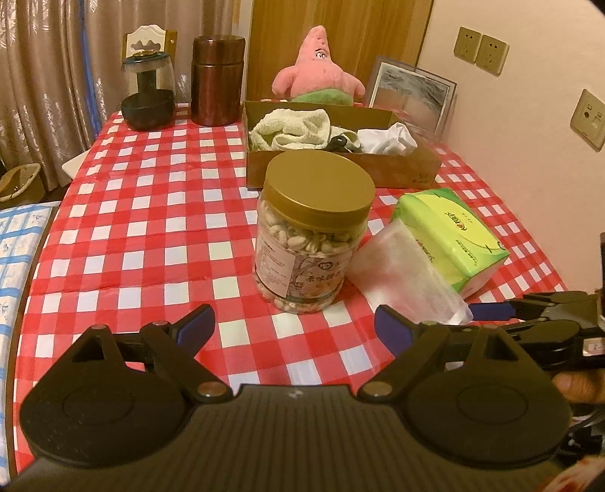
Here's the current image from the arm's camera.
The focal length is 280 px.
Which of the brown canister at pixel (x=217, y=65) and the green tissue pack at pixel (x=458, y=245) is at the greater distance from the camera?
brown canister
Which of the shallow cardboard box at pixel (x=416, y=170) and the nut jar at pixel (x=316, y=198) is at the greater distance from the camera?
shallow cardboard box
What's your best estimate of how long the nut jar at pixel (x=316, y=198) is? Measure in cm. Digits only.
16.2
Tell me the width of the nut jar at pixel (x=316, y=198) in the real world. Measure in cm. Digits only.
8.9
